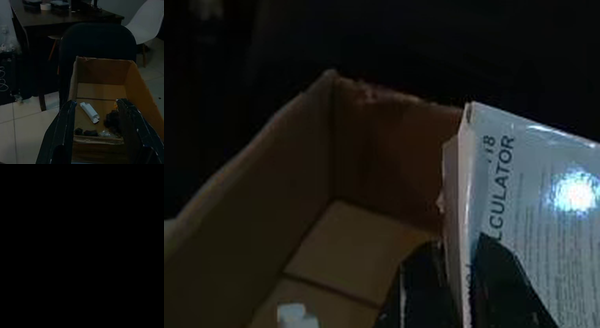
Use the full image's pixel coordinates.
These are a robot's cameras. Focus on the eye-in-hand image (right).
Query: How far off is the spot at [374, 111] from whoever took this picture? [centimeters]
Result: About 65.1 centimeters
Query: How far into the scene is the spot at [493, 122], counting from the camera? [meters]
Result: About 0.130 meters
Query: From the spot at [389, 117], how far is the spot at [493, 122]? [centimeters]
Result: About 52.0 centimeters
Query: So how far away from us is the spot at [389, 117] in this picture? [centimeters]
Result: About 64.8 centimeters
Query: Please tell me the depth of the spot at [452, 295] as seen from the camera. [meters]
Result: About 0.089 meters
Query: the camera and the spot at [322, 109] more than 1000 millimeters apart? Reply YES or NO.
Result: NO
